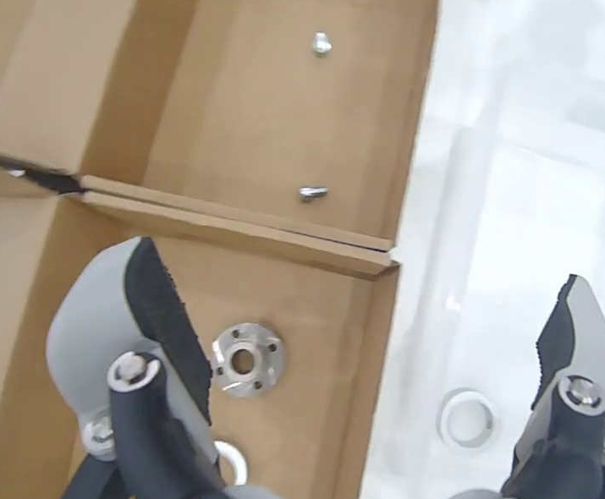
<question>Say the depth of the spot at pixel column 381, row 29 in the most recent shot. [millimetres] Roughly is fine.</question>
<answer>354</answer>
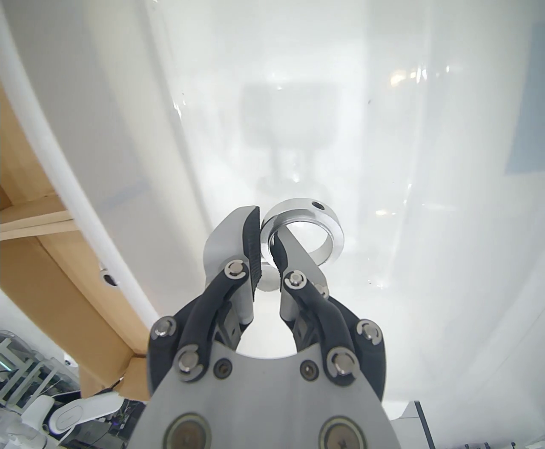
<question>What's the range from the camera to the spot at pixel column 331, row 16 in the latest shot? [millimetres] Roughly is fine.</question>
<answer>113</answer>
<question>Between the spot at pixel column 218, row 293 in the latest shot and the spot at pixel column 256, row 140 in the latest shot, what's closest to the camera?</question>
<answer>spot at pixel column 218, row 293 in the latest shot</answer>
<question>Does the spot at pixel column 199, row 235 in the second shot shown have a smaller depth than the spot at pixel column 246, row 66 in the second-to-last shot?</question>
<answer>yes</answer>
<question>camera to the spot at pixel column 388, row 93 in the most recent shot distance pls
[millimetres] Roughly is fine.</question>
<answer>129</answer>
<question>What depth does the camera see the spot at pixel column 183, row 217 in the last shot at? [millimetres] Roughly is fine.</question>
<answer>201</answer>
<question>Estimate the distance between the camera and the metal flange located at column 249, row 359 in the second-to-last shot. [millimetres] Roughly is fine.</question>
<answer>317</answer>
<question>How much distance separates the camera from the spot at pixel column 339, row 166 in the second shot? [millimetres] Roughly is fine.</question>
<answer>156</answer>
